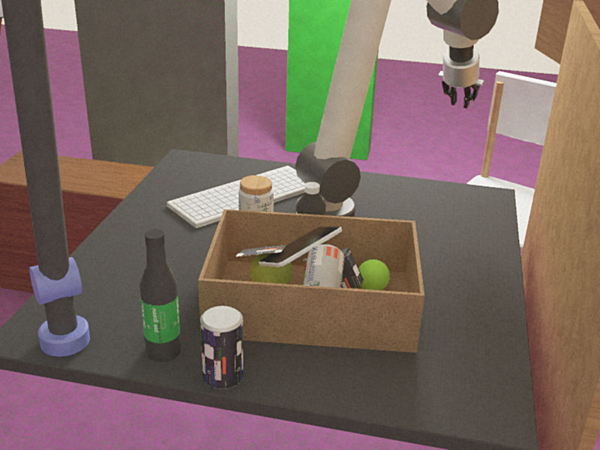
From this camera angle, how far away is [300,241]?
1.38m

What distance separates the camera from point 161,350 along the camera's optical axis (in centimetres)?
122.2

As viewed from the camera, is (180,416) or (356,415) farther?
(180,416)

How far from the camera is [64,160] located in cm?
272.1

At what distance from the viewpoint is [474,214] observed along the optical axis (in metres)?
1.74

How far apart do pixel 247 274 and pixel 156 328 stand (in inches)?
12.24

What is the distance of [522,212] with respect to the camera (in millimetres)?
2462

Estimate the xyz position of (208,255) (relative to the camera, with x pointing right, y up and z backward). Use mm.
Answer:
(-163, -54, -1309)

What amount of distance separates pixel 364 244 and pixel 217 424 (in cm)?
98.9

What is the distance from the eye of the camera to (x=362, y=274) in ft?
4.60

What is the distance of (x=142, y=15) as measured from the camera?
270.4 cm

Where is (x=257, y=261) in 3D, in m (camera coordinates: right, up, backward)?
(-0.080, -0.069, -1.386)

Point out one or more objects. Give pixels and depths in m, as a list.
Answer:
- phone (300,246): 1.352 m
- can (222,347): 1.133 m

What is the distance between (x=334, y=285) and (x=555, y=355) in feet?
1.37

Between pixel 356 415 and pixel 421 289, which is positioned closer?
pixel 356 415

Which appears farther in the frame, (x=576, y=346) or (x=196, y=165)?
(x=196, y=165)

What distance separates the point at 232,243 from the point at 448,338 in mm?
471

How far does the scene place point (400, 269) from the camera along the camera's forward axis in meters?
1.49
